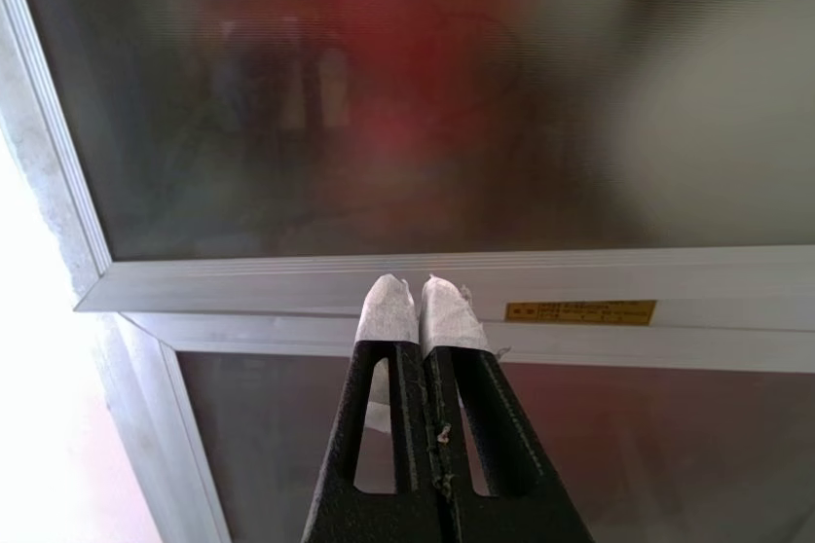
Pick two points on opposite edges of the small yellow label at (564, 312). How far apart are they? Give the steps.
Physical size ≈ 8.7 cm
Opposite edges: (504, 312), (653, 312)
Size in pixels = 653 − 504 = 149 px
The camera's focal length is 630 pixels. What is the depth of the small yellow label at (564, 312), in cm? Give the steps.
Distance = focal length × physical size / size in pixels = 630 × 8.7 / 149 = 36.8 cm
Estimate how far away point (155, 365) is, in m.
0.447
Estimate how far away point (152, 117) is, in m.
0.343
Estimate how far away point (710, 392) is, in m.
0.406
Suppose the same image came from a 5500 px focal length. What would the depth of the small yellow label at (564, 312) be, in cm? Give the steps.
Distance = focal length × physical size / size in pixels = 5500 × 8.7 / 149 = 321.1 cm
